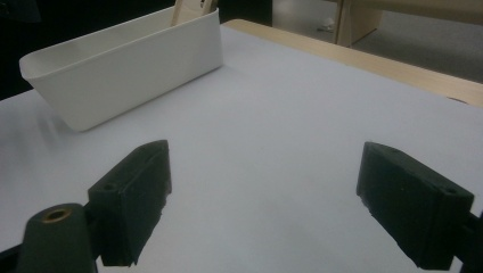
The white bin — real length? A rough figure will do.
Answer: 258 mm
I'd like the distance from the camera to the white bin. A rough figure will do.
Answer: 318 mm
